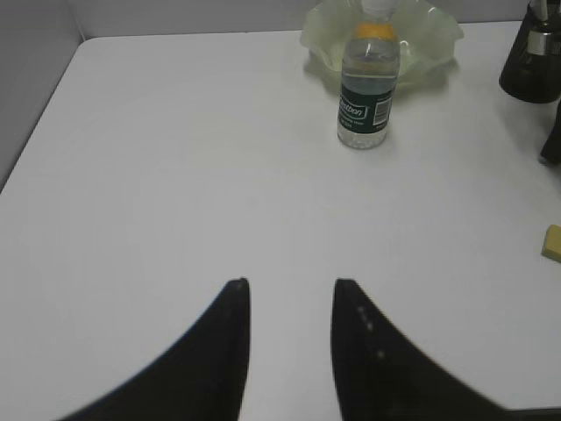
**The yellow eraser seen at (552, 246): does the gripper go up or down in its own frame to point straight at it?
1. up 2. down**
2

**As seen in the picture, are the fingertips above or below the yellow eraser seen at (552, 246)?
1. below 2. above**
1

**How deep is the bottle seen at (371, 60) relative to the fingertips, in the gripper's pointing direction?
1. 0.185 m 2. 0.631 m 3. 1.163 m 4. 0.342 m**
4

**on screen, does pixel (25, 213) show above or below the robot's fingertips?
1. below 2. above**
2

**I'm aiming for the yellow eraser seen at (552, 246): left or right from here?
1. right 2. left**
1

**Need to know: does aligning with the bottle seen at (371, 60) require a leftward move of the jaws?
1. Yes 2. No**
2

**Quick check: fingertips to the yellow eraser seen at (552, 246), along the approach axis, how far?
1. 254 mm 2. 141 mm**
1

